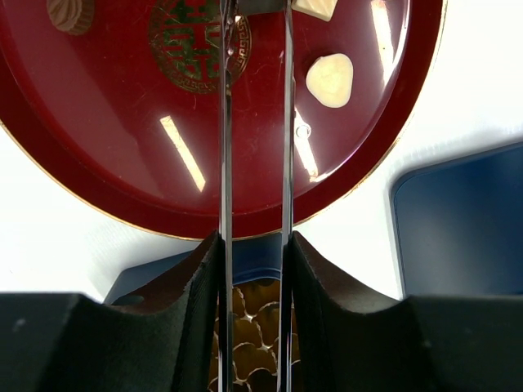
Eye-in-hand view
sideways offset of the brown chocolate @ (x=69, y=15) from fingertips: 11.6 cm left.
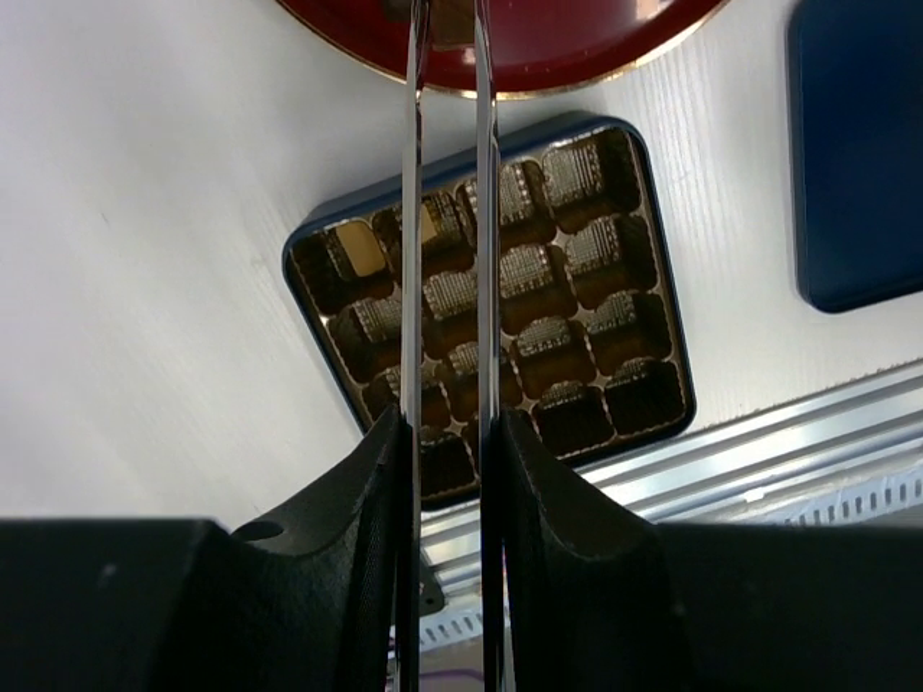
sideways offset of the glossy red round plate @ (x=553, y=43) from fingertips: 5.1 cm right.
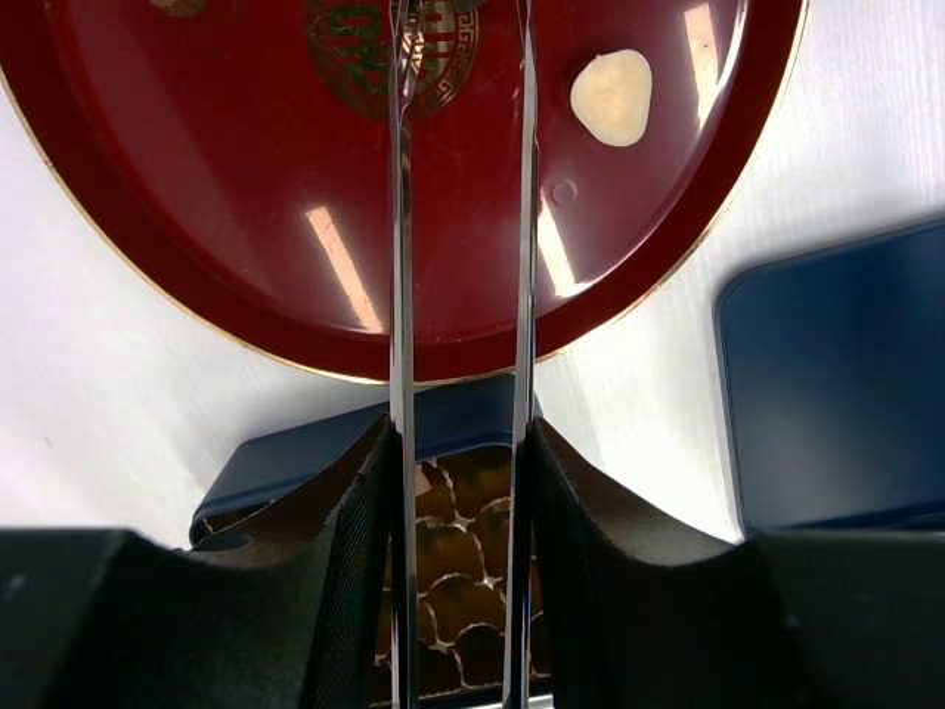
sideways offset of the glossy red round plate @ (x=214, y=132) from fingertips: 10.8 cm left.
